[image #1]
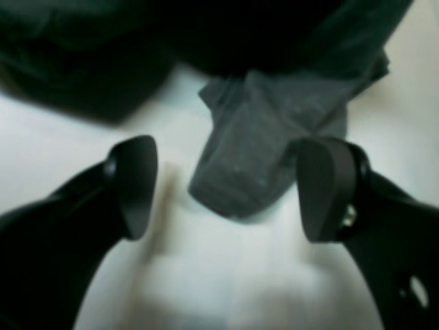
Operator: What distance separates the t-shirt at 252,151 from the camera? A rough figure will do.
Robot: About 0.13 meters.
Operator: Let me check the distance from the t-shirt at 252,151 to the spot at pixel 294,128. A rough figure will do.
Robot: About 0.03 meters.
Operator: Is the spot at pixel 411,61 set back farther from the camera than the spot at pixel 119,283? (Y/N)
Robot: Y.
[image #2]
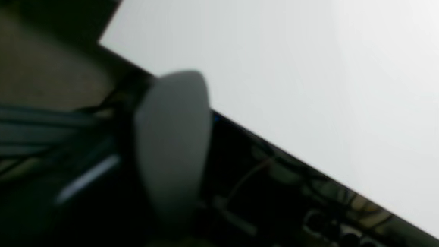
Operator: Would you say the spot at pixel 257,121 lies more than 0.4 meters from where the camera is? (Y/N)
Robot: N.
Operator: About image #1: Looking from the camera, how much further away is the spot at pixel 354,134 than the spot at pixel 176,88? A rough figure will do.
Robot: About 0.05 meters.
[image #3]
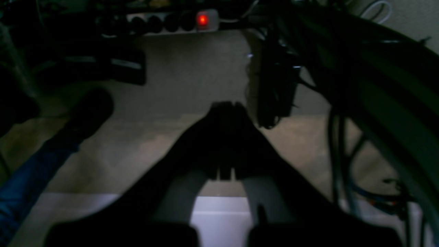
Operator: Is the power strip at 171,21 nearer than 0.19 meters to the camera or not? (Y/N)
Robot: N.
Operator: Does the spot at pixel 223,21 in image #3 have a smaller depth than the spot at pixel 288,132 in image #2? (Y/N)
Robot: N.
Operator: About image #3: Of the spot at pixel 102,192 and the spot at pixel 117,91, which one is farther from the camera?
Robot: The spot at pixel 102,192.
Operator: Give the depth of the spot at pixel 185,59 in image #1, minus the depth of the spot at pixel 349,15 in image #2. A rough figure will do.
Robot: -0.08 meters.
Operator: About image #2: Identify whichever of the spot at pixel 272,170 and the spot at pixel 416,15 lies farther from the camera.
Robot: The spot at pixel 272,170.
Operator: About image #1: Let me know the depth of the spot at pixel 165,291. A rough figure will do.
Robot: About 0.12 meters.
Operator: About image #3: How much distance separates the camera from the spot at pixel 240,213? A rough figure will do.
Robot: About 1.06 meters.
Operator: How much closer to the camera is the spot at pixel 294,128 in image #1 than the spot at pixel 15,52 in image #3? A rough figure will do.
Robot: 0.36 meters.
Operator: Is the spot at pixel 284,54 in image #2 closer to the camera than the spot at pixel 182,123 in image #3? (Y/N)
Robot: Y.
